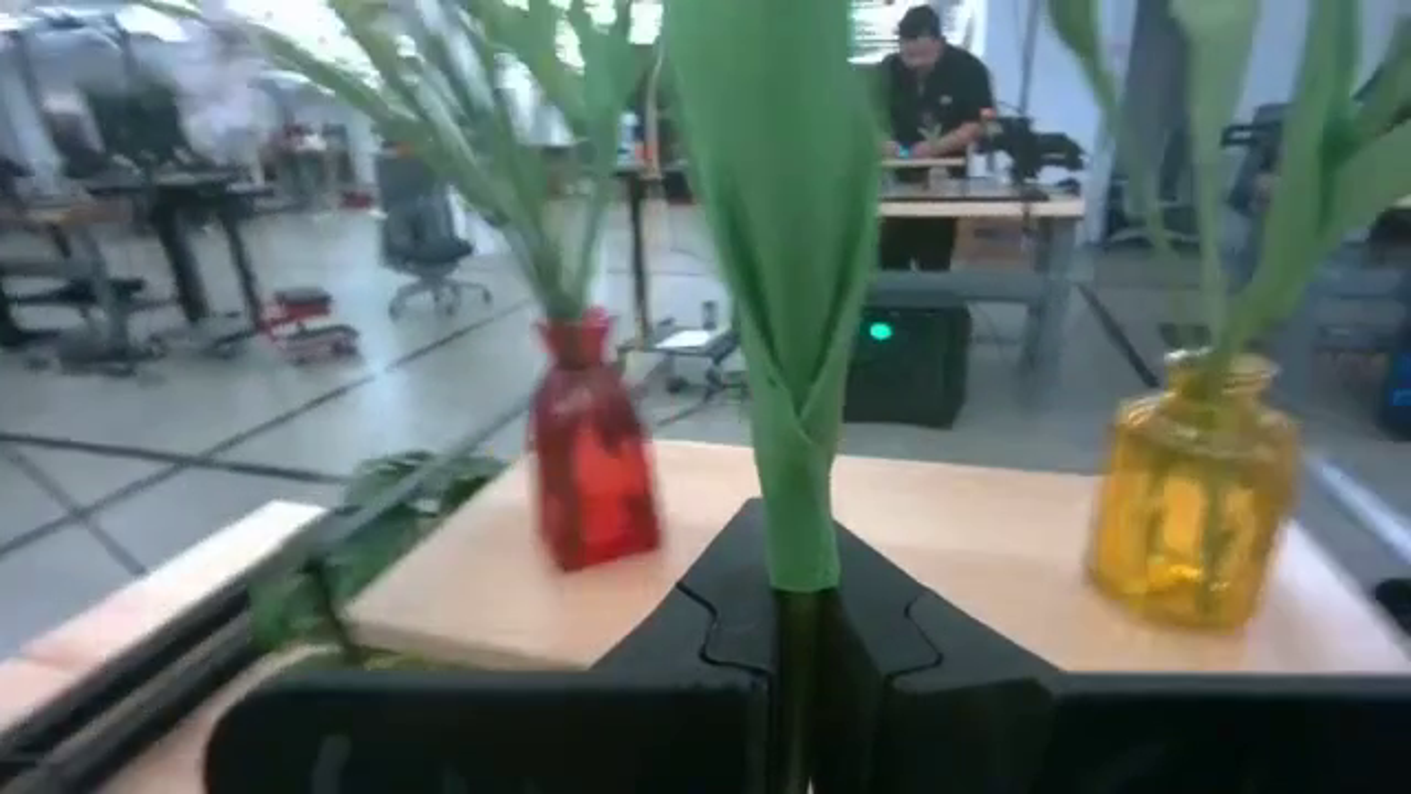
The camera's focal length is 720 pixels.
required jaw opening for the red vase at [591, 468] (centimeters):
4.9
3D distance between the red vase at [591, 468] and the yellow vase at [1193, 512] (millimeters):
234
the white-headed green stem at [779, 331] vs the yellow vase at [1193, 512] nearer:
white-headed green stem
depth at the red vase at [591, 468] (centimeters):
31.7
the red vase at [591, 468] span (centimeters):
10.8
